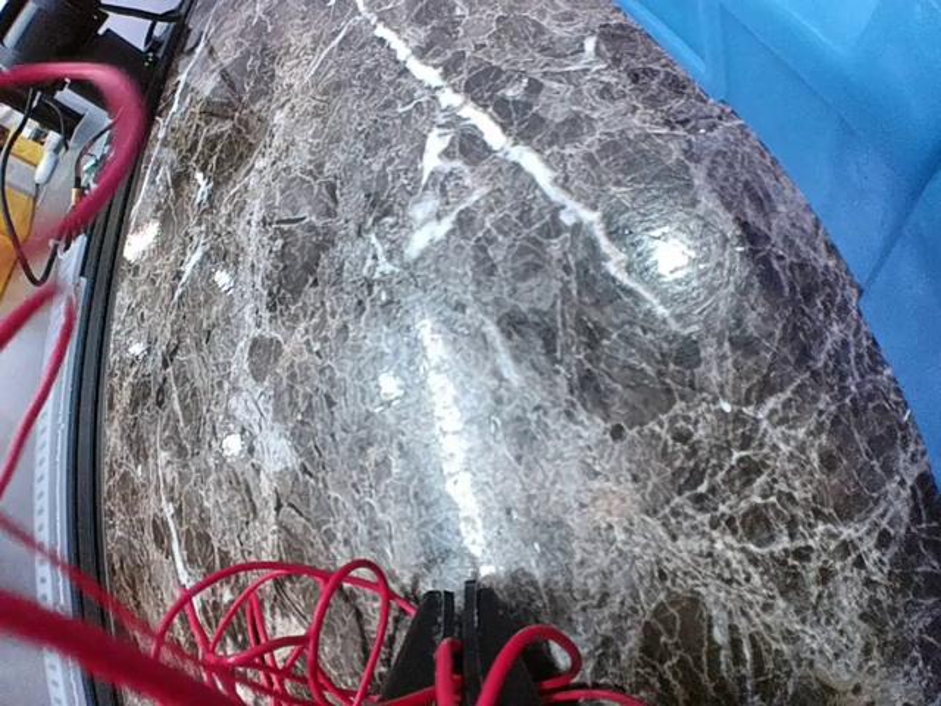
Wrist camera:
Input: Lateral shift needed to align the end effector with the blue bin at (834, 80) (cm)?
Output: The left/right displacement of the blue bin at (834, 80) relative to the tool tip is 3.8 cm to the right.
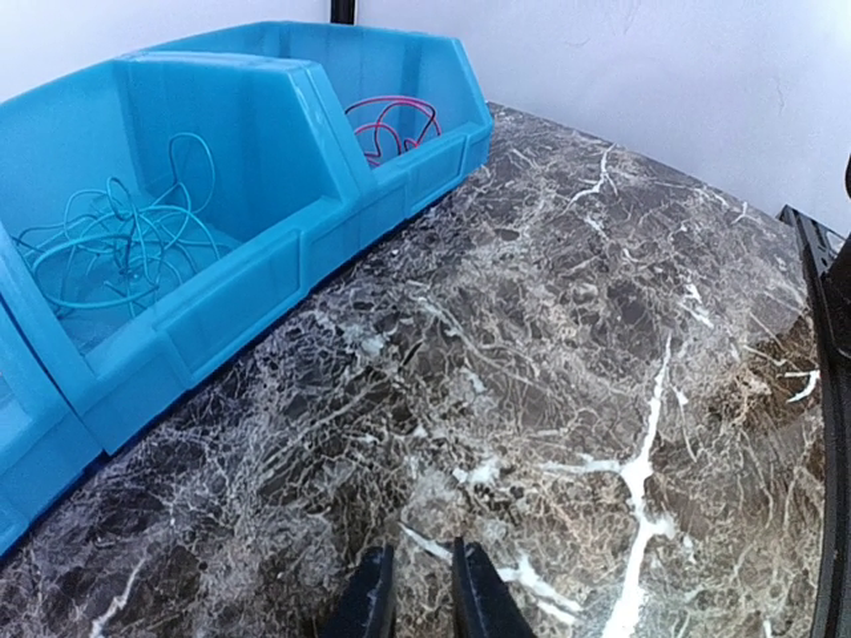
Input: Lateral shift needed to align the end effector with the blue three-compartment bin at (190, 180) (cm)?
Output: The left/right displacement of the blue three-compartment bin at (190, 180) relative to the tool tip is 14.7 cm to the left.
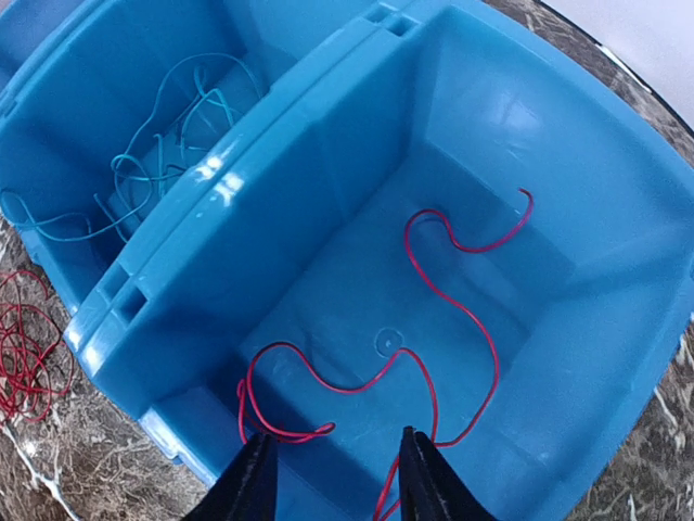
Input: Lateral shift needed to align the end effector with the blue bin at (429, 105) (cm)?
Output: The left/right displacement of the blue bin at (429, 105) relative to the tool tip is 4.9 cm to the right.
